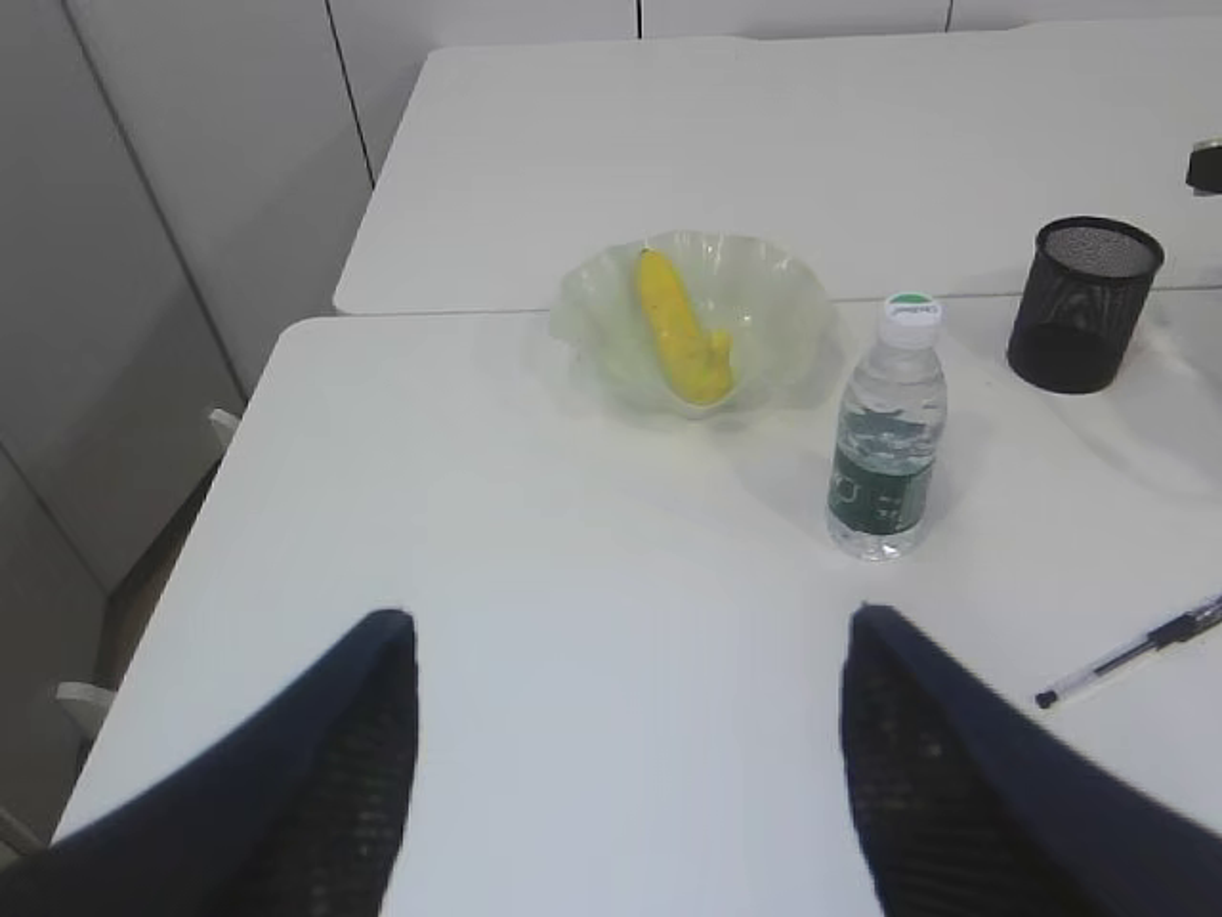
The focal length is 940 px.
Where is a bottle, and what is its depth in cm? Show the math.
Position in the image: (892, 409)
Endpoints: (840, 416), (940, 436)
Span in pixels = √((940 − 840)² + (436 − 416)²) = 102 px
Real span ≈ 5.6 cm
Depth = focal length × real span ÷ span in pixels = 940 × 5.6 ÷ 102 = 51.6 cm
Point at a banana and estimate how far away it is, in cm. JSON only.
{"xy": [694, 354], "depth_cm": 69.0}
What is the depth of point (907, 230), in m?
0.892
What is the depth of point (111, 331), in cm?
136.8
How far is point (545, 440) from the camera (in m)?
0.702
